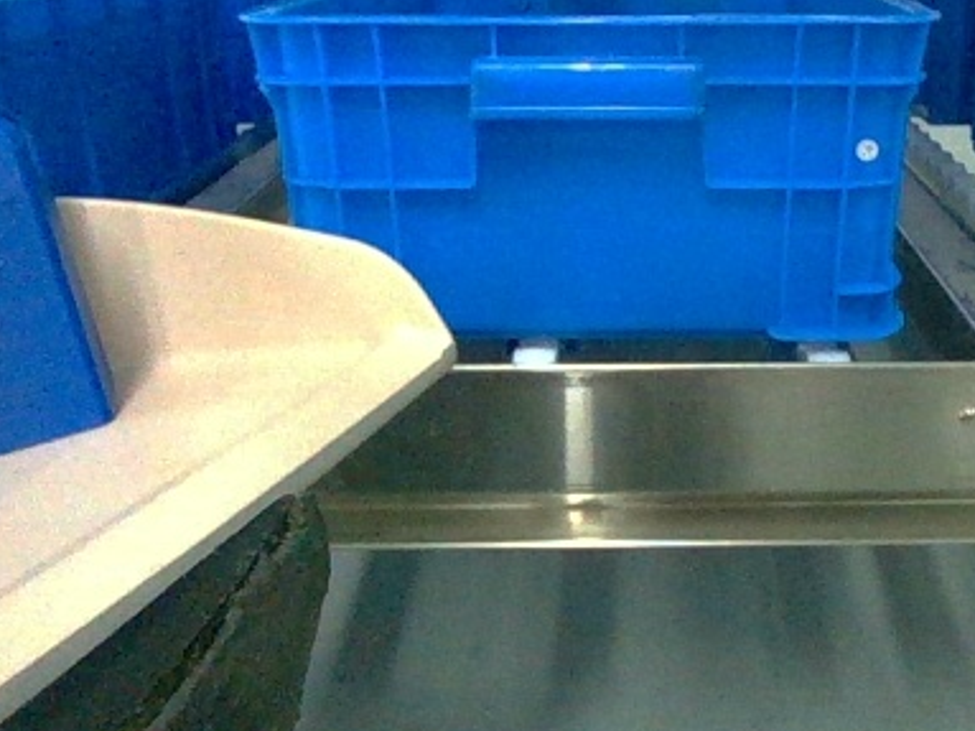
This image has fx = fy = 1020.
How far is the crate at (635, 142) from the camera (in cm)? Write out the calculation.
True size ≈ 29.3 cm
Opposite edges: (282, 137), (903, 147)
Size in the image = √((903 − 282)² + (147 − 137)²) = 621 px
Depth = focal length × true size ÷ size in the image = 1020 × 29.3 ÷ 621 = 48.1 cm
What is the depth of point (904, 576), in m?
0.892
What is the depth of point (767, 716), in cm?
76.4
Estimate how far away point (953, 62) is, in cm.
93.0
